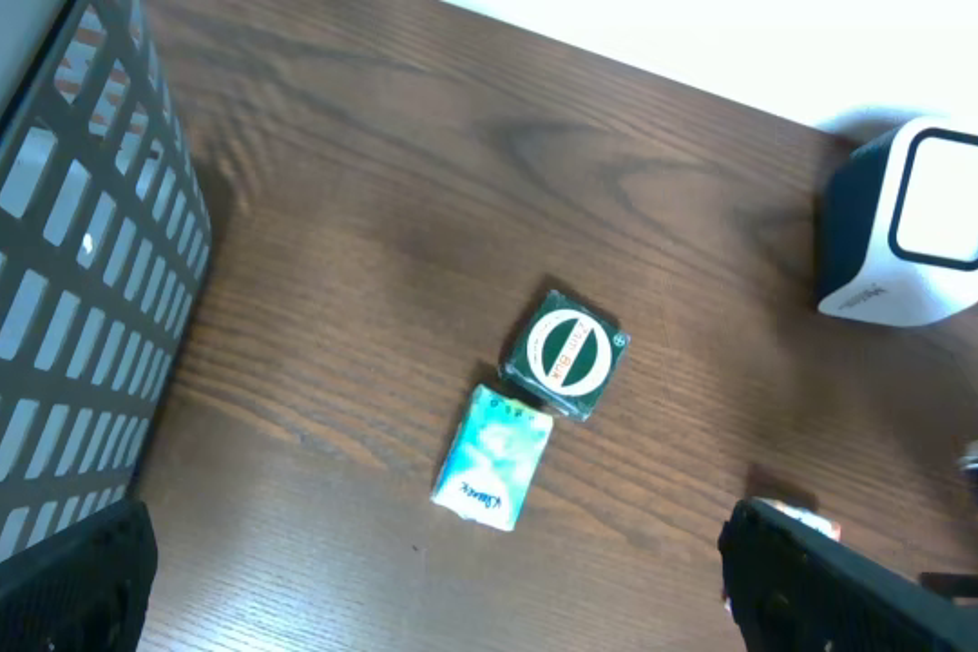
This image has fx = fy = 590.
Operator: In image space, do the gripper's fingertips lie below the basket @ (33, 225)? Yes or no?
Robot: yes
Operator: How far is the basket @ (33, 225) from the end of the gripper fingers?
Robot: 147 mm
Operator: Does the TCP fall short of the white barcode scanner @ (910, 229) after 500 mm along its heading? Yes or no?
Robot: no
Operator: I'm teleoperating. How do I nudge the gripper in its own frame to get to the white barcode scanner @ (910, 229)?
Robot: right 305 mm; down 36 mm; forward 292 mm
